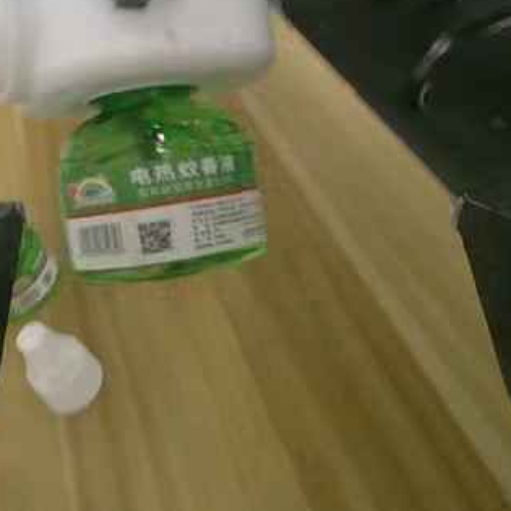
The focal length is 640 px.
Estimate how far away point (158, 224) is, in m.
0.113
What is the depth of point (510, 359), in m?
0.086
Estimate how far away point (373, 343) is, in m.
0.243
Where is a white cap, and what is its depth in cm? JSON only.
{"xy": [65, 373], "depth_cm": 23.8}
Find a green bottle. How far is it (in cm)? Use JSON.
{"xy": [159, 182], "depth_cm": 11.2}
